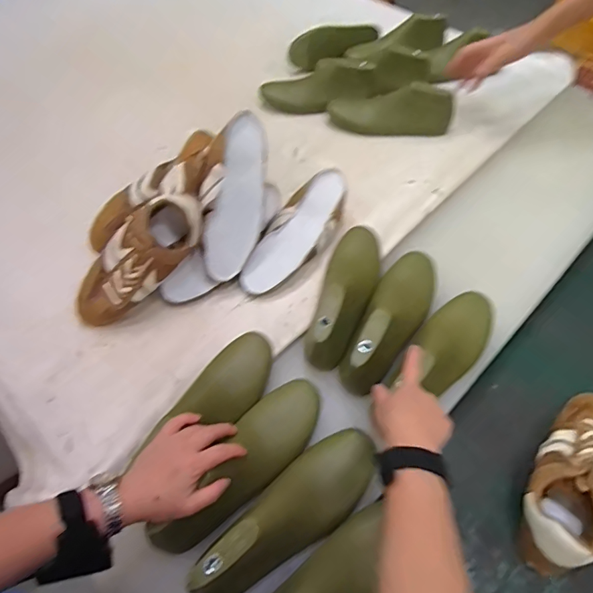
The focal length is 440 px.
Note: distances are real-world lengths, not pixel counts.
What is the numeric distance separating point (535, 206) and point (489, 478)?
0.521 m

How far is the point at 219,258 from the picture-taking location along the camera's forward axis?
27.87 inches

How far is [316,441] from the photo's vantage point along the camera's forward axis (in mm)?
583

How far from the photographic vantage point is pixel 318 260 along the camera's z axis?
76.4 centimetres

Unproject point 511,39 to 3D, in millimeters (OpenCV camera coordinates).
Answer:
(403, -483, 832)

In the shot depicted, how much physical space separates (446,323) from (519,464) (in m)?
0.228

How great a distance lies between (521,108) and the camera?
3.285 feet

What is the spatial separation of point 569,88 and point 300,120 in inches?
24.69

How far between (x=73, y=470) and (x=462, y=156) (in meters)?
0.874

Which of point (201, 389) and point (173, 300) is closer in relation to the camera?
point (201, 389)

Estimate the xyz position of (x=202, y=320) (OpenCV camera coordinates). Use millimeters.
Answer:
(-149, 39, 703)

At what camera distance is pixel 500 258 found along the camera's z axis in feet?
2.589

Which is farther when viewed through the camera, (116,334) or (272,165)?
(272,165)

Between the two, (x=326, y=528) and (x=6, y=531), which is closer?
(x=6, y=531)

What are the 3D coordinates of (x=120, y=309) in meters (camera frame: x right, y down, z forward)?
(-0.269, 0.020, 0.675)

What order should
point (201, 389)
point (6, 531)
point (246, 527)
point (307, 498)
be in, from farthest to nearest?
point (201, 389), point (307, 498), point (246, 527), point (6, 531)

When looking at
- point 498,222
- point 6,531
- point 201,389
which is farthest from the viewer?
point 498,222

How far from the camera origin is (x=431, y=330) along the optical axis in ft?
2.087

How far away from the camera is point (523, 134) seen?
0.958 metres

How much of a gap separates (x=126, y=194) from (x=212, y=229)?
0.608ft

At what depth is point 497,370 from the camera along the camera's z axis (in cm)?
70.4

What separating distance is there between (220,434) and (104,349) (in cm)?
28.0

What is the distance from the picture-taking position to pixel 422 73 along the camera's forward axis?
1004 mm
